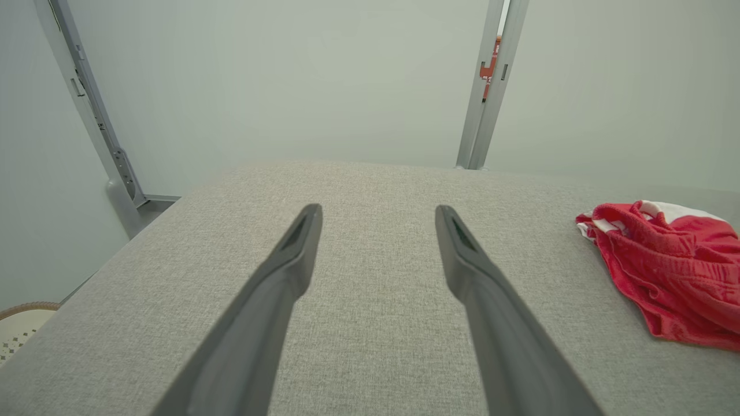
closer to viewer the point at x=263, y=126 vs the point at x=535, y=207: point at x=535, y=207
the point at x=126, y=54 camera distance (centimeters): 66.5
est. distance the point at x=263, y=126 to the point at x=126, y=54 (centimeters): 36.7
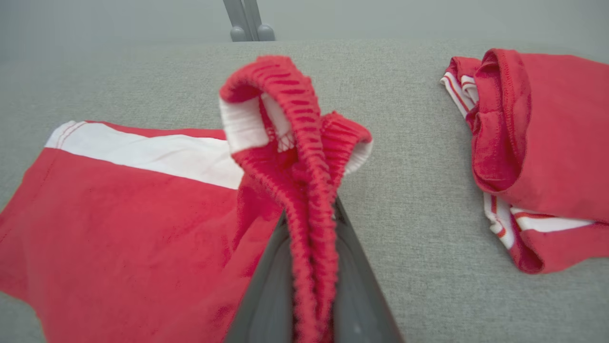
closer to viewer the point at x=256, y=126 vs the point at x=162, y=293: point at x=256, y=126
the point at x=60, y=83 camera distance (centimeters): 29.7
est. distance the point at x=162, y=293 to the point at x=121, y=186 (centimeters): 9.1
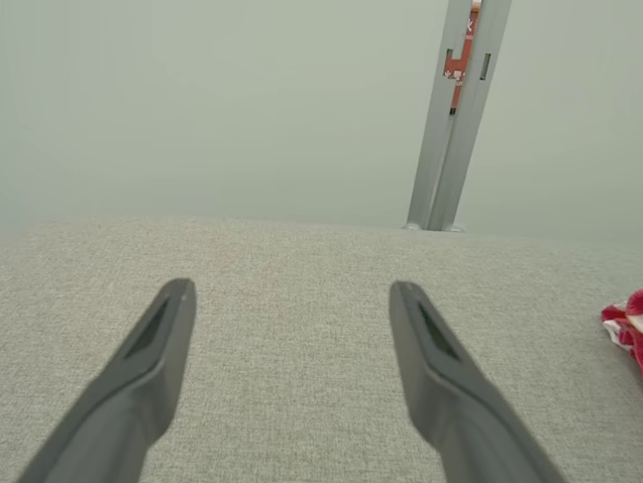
closer to viewer the point at x=24, y=357 vs the point at x=132, y=41: point at x=24, y=357
the point at x=349, y=322 camera distance (centimeters): 32.1
est. distance the point at x=333, y=463 to the point at x=349, y=322 (centimeters): 10.9
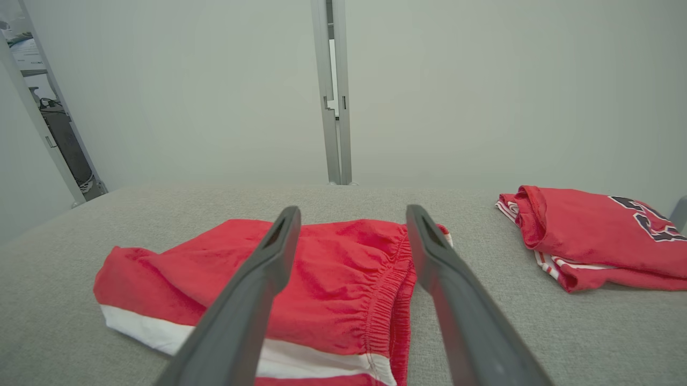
closer to viewer the point at x=267, y=364 vs the point at x=608, y=118: point at x=267, y=364
the point at x=609, y=25 camera distance (centimeters): 55.1
est. distance the point at x=164, y=36 to the point at x=492, y=79 (centimeters): 91.7
